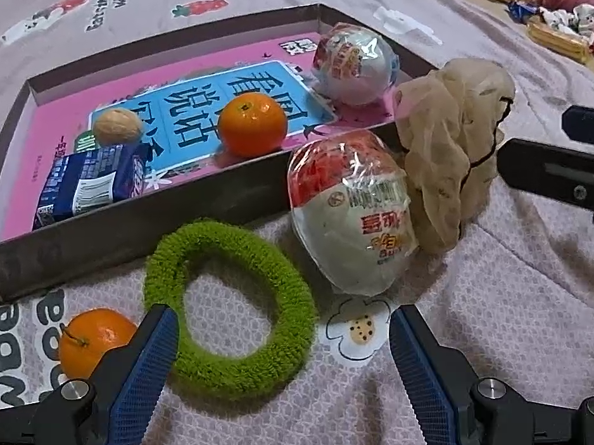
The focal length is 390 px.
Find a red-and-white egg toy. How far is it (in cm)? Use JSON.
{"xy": [351, 212], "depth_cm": 14.8}
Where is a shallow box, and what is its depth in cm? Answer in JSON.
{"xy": [117, 245], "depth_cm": 17.6}
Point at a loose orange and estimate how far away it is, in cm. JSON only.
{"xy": [95, 340], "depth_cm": 13.5}
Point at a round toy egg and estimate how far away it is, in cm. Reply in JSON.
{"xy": [354, 64], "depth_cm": 22.3}
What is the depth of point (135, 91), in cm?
30.6
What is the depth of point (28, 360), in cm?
14.6
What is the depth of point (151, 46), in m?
0.33
